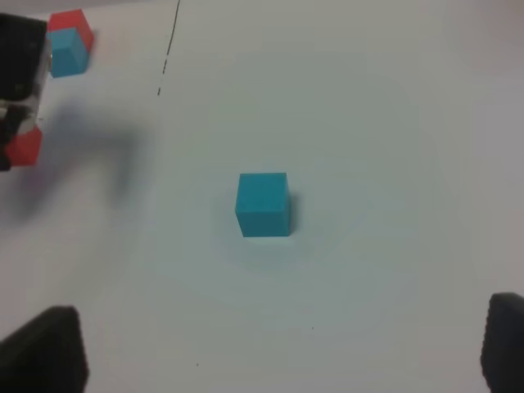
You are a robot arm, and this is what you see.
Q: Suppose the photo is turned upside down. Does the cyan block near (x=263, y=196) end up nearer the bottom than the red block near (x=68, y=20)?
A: no
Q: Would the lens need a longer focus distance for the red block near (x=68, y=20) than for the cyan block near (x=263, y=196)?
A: yes
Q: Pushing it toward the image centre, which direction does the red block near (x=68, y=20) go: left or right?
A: right
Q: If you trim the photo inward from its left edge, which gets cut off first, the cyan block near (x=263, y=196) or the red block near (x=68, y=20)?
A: the red block
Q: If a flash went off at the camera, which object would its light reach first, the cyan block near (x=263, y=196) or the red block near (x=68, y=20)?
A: the cyan block
